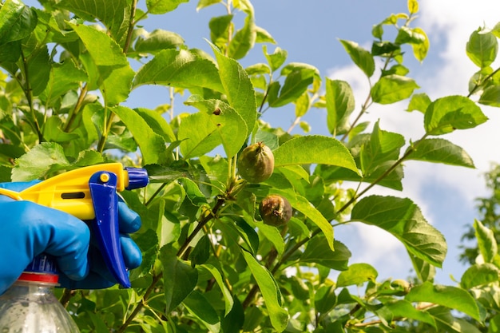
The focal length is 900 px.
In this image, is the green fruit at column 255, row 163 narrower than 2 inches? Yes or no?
yes
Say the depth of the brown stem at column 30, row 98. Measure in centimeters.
about 77.9 centimeters
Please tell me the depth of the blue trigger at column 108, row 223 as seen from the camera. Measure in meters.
about 0.553 meters
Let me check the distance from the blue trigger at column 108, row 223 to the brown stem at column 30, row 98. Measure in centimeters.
about 26.5 centimeters
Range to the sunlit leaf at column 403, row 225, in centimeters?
about 80.3 centimeters
